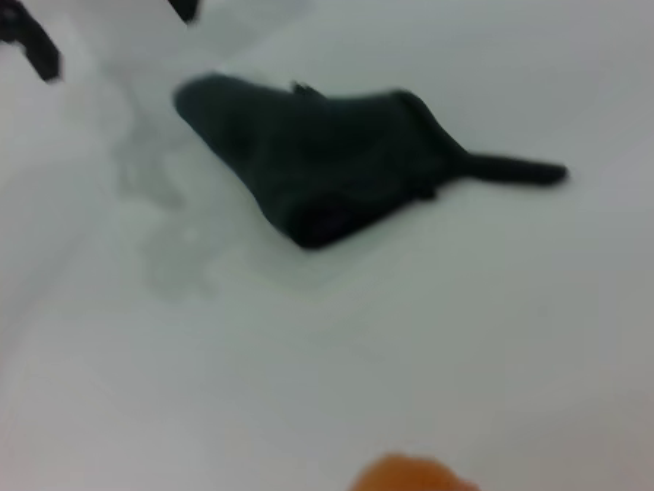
> Which is further into the scene, the point at (415, 265) or the point at (333, 48)? Tell me briefly.
The point at (333, 48) is the more distant one.
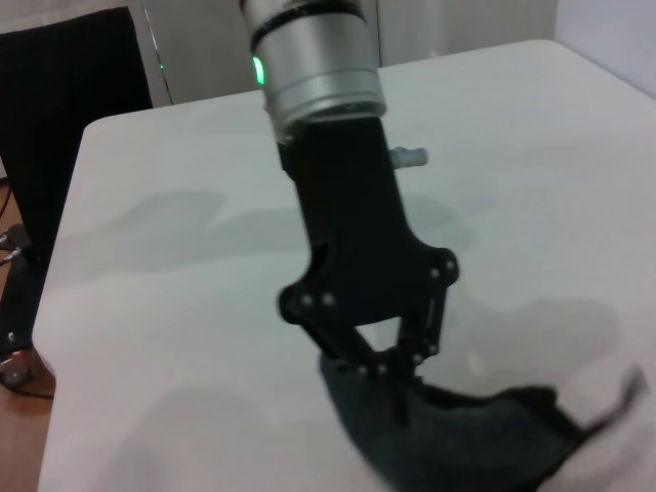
> Which is further into the scene, the point at (73, 349) or the point at (282, 219)? Tell me briefly.
The point at (282, 219) is the more distant one.
